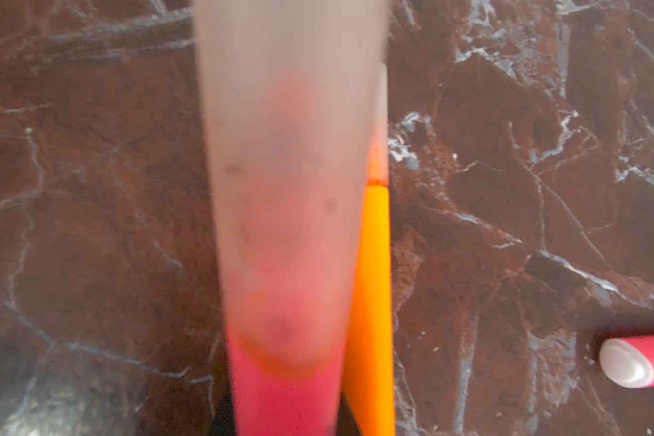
> Counting sideways only, which of the red-pink pen @ (x=645, y=361) or the orange pen @ (x=367, y=365) sits farther from the left side of the frame?
the red-pink pen
> If this photo were rotated a full 360 degrees, would the red-pink pen @ (x=645, y=361) end up to the right or left of the orange pen @ (x=367, y=365)?
right
